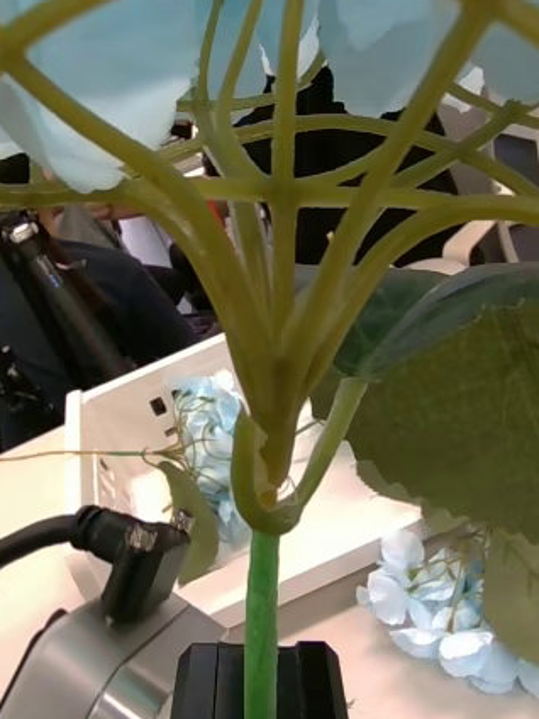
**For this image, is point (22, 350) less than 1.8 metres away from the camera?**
Yes

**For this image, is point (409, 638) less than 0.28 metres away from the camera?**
No

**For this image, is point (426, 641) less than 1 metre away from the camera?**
Yes

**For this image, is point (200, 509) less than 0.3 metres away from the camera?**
No

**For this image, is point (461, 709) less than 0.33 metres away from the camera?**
No

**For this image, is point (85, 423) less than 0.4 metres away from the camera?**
No

